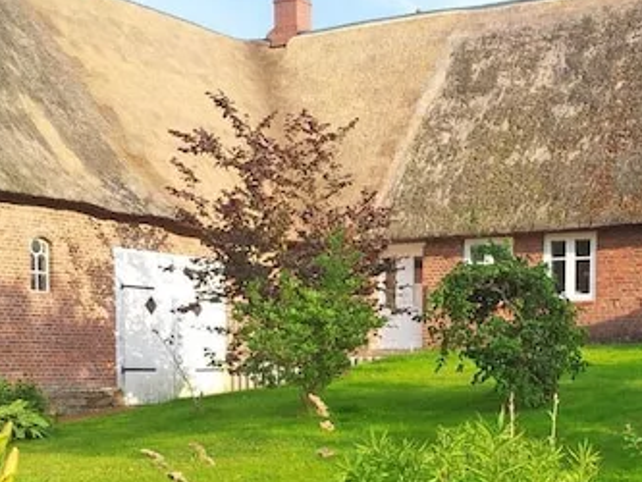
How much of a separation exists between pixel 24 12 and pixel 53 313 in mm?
7200

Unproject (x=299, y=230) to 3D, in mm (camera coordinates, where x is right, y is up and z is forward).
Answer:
(-294, 144, 16511)

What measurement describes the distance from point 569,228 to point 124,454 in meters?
12.7

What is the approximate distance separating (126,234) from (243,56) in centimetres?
1024

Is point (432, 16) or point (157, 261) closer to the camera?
point (157, 261)

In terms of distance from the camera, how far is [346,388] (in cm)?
1486

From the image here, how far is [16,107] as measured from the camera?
67.9 ft

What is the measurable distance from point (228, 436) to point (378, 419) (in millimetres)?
1551

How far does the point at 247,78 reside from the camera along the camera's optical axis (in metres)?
29.7

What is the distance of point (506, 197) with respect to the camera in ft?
76.0

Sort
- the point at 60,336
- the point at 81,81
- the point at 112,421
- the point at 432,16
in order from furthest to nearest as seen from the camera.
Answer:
the point at 432,16 > the point at 81,81 > the point at 60,336 > the point at 112,421

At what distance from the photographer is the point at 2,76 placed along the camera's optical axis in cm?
2116

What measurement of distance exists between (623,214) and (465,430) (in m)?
18.2

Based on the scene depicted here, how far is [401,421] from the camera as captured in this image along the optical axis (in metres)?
11.4

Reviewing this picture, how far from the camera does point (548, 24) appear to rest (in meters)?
26.0

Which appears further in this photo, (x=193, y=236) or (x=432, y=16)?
(x=432, y=16)

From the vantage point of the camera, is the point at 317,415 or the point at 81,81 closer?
the point at 317,415

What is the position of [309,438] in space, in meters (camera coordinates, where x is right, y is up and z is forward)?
(-0.11, -1.91, 10.97)

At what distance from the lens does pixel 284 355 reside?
39.8 feet

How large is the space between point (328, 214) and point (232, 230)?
139cm

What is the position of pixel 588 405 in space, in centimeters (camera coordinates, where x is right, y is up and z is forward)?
(272, -167, 1132)

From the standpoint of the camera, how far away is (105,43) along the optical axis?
83.6 feet

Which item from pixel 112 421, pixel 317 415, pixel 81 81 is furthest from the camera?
pixel 81 81
